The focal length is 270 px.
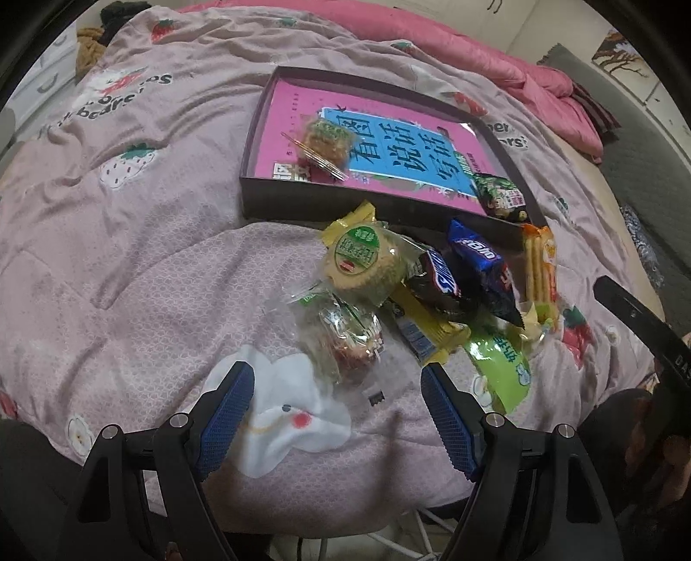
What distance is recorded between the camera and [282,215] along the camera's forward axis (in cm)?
17.2

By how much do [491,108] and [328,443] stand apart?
0.617 metres

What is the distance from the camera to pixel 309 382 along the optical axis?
0.139m

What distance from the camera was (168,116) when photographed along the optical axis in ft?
0.622

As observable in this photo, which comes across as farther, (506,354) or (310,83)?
(310,83)

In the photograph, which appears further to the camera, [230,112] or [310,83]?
[310,83]

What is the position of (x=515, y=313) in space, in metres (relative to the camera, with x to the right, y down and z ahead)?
(0.126, 0.013, 0.162)

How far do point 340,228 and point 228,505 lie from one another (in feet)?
0.605

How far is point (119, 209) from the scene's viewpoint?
0.466ft

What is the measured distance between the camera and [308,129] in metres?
0.180

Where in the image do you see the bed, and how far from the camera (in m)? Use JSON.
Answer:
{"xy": [129, 268], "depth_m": 0.128}

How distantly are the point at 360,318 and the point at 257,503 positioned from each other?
0.121 meters

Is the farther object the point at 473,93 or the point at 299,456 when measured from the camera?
the point at 473,93

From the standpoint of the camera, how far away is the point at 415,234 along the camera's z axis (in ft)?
0.659

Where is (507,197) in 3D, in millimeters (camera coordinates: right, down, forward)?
(169, -99, 218)

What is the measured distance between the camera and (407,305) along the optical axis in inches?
5.86

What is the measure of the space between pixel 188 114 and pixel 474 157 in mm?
344

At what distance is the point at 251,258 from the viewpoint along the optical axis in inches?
6.13
